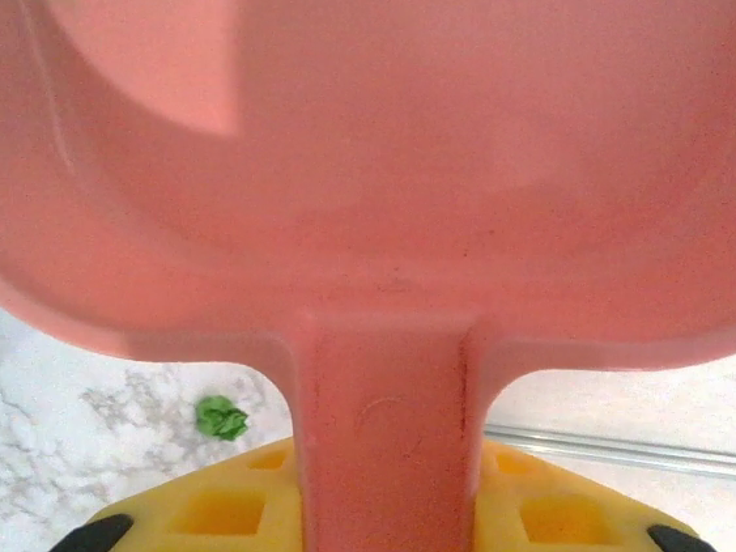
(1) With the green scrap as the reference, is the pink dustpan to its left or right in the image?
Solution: right
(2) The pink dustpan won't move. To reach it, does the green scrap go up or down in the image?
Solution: up
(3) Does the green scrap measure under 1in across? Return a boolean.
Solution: false
